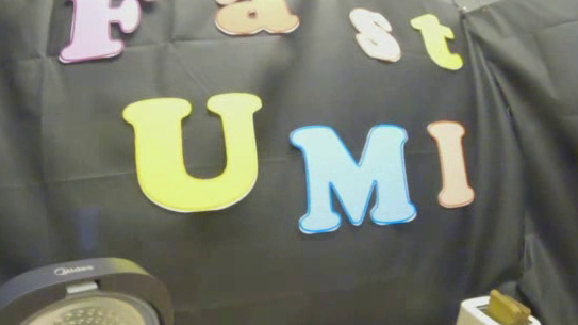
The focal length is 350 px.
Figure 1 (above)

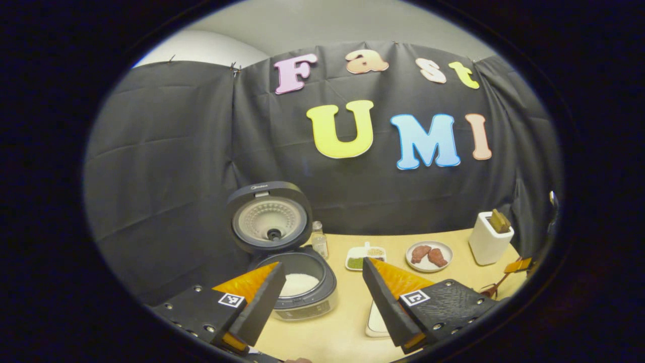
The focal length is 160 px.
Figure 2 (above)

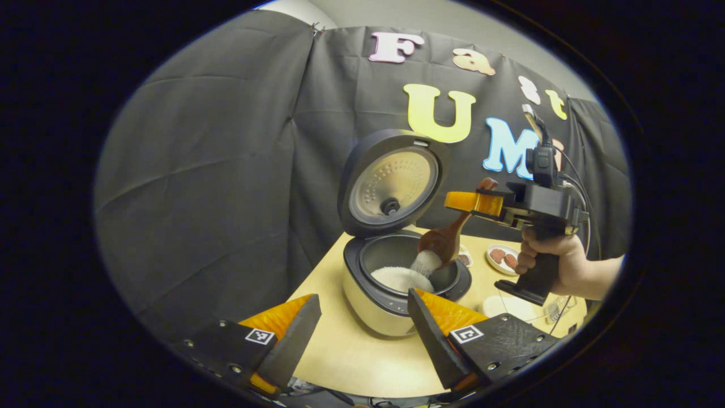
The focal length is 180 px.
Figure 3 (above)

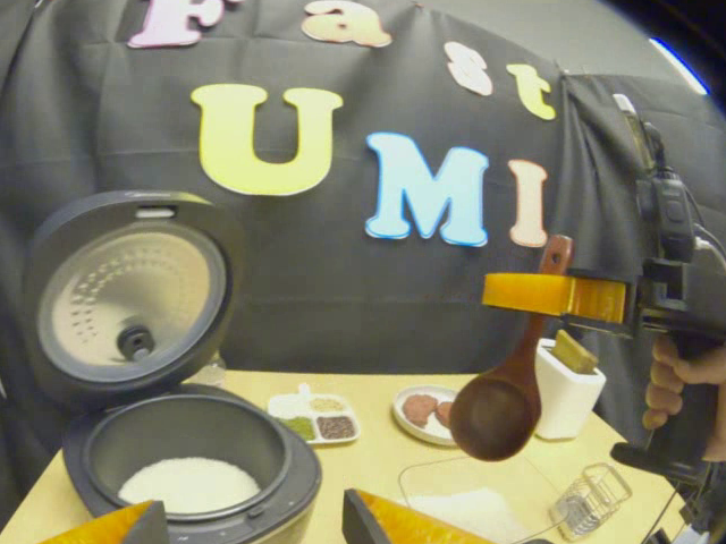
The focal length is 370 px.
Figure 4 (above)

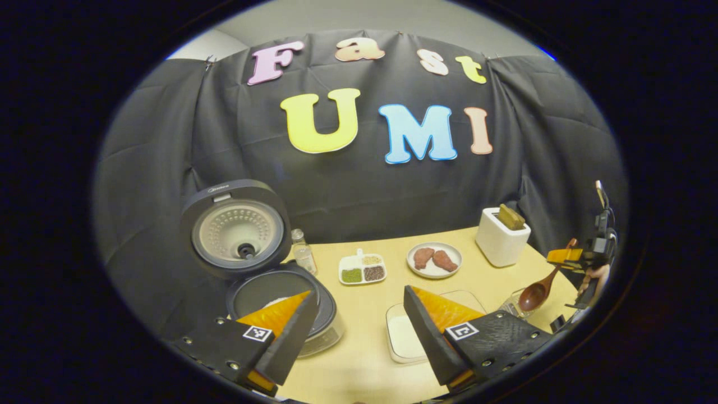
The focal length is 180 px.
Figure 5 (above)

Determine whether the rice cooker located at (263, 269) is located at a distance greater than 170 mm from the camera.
Yes
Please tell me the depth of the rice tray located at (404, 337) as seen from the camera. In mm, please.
304
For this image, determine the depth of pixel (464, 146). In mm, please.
729
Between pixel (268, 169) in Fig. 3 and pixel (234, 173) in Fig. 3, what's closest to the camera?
pixel (234, 173) in Fig. 3
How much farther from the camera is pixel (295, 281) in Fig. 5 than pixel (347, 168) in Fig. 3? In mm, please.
100
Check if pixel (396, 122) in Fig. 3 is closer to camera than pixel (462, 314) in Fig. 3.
No
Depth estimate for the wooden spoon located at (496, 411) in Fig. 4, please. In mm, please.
287
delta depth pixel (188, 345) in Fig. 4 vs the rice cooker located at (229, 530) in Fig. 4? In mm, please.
193
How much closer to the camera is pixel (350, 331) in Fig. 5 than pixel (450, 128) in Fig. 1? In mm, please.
658
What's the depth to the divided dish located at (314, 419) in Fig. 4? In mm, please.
628
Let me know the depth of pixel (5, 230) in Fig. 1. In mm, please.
602
